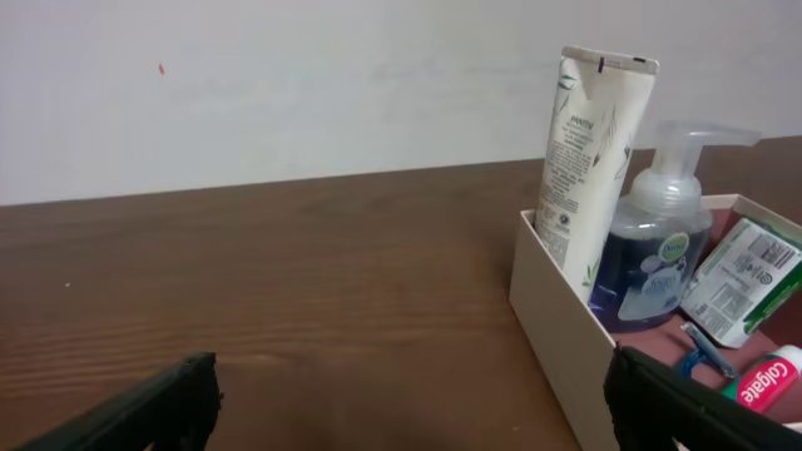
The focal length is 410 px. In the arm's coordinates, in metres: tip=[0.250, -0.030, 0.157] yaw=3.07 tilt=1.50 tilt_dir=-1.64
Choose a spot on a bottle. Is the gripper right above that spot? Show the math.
Bottle: pixel (658, 237)
Spot straight below the gripper: below the image
Gap right in the image ≈ 0.175 m
Gap up in the image ≈ 0.173 m
Image right, in the arm's axes = (cos(yaw), sin(yaw)) = (cos(3.07), sin(3.07)) = (-0.997, 0.072)
Image up, in the arm's axes = (-sin(yaw), cos(yaw)) = (-0.072, -0.997)
Move = gap right * image right + gap up * image up = 0.175 * (-0.997, 0.072) + 0.173 * (-0.072, -0.997) = (-0.187, -0.160) m
Target = tip + move = (0.250, -0.030) + (-0.187, -0.160) = (0.063, -0.190) m
Length of the move = sqrt((-0.187)^2 + (-0.160)^2) = 0.246 m
Lined up (within 0.02 m)? 0.246 >= 0.02, so no
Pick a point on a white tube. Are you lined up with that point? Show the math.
White tube: pixel (605, 83)
Spot straight below the gripper: below the image
Gap right in the image ≈ 0.117 m
Gap up in the image ≈ 0.179 m
Image right, in the arm's axes = (cos(yaw), sin(yaw)) = (cos(3.07), sin(3.07)) = (-0.997, 0.072)
Image up, in the arm's axes = (-sin(yaw), cos(yaw)) = (-0.072, -0.997)
Move = gap right * image right + gap up * image up = 0.117 * (-0.997, 0.072) + 0.179 * (-0.072, -0.997) = (-0.130, -0.170) m
Target = tip + move = (0.250, -0.030) + (-0.130, -0.170) = (0.120, -0.200) m
Length of the move = sqrt((-0.130)^2 + (-0.170)^2) = 0.214 m
Lined up (within 0.02 m)? 0.214 >= 0.02, so no
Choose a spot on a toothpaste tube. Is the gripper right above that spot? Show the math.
Toothpaste tube: pixel (772, 375)
Spot straight below the gripper: below the image
Gap right in the image ≈ 0.242 m
Gap up in the image ≈ 0.116 m
Image right, in the arm's axes = (cos(yaw), sin(yaw)) = (cos(3.07), sin(3.07)) = (-0.997, 0.072)
Image up, in the arm's axes = (-sin(yaw), cos(yaw)) = (-0.072, -0.997)
Move = gap right * image right + gap up * image up = 0.242 * (-0.997, 0.072) + 0.116 * (-0.072, -0.997) = (-0.250, -0.098) m
Target = tip + move = (0.250, -0.030) + (-0.250, -0.098) = (0.000, -0.128) m
Length of the move = sqrt((-0.250)^2 + (-0.098)^2) = 0.269 m
Lined up (within 0.02 m)? 0.269 >= 0.02, so no
